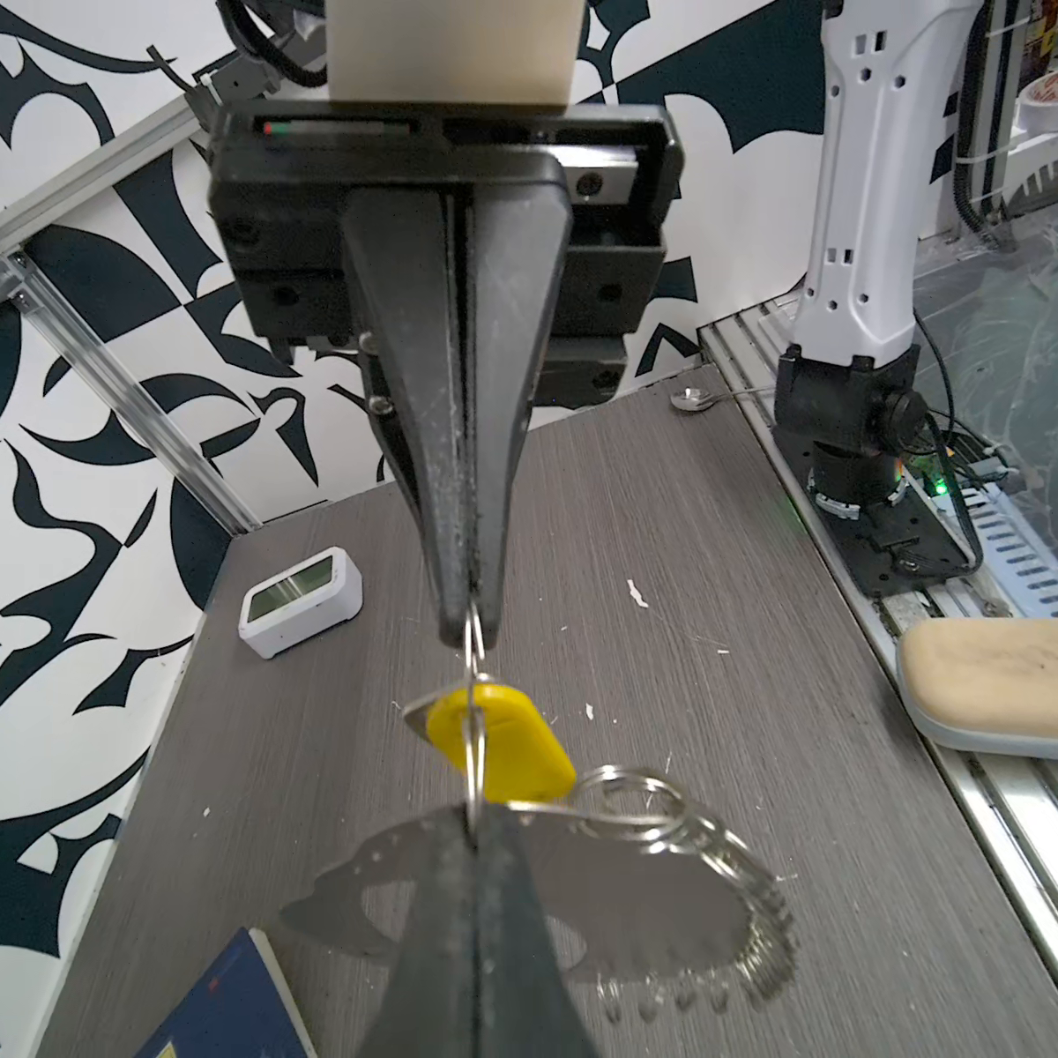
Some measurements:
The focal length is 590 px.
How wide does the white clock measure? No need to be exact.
approx. 3 inches
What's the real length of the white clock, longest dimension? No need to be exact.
approx. 6 inches
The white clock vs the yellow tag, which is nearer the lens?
the yellow tag
